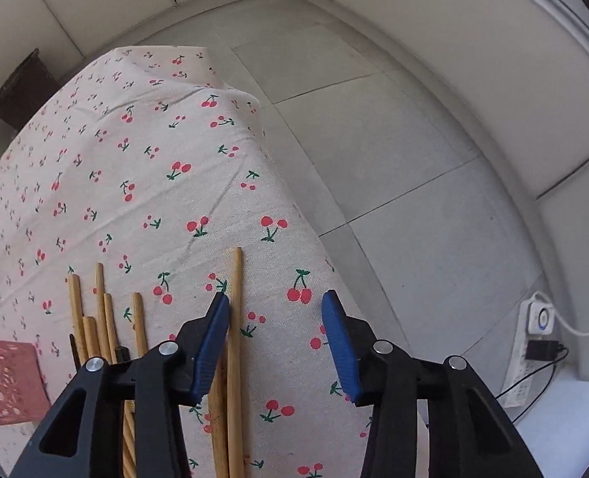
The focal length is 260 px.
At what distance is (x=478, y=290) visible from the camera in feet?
1.195

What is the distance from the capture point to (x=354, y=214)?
413 mm

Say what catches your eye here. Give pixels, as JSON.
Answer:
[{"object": "power strip", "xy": [536, 336]}]

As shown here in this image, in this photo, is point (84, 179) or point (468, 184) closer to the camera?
point (84, 179)

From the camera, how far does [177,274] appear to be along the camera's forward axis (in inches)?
5.11

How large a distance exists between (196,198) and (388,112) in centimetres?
48.0

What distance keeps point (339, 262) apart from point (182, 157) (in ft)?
0.966

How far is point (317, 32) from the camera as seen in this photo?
1.871ft

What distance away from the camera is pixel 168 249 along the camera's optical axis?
0.134 m

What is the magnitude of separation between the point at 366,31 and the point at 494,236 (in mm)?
623

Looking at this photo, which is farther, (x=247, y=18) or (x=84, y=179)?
(x=247, y=18)

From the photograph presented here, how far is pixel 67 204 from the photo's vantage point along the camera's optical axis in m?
0.144

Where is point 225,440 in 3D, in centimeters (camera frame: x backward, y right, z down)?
(-10.1, -3.4, 10.6)

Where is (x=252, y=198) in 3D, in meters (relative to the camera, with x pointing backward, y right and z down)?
(-0.140, -0.023, -0.022)

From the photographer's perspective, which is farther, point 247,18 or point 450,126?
point 247,18

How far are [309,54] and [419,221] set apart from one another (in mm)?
491

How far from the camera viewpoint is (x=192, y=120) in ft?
0.533

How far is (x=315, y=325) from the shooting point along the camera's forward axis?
0.120m
